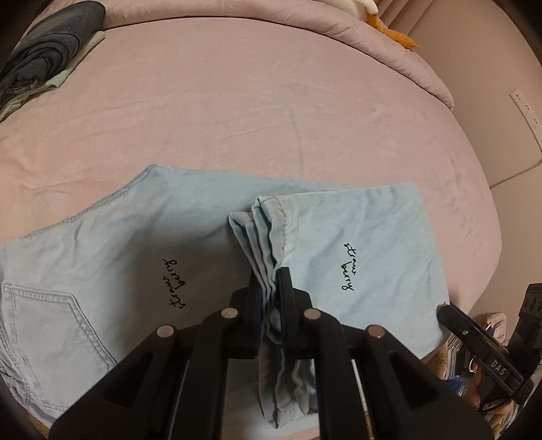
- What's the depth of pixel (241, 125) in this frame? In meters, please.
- 0.179 meters.
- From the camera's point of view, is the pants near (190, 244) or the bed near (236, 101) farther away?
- The bed.
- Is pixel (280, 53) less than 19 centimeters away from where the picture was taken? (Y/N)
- N.
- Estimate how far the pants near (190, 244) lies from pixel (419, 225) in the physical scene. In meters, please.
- 0.206 meters.
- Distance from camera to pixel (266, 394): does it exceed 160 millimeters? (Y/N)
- N.
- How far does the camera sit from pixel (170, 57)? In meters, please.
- 0.193 meters.
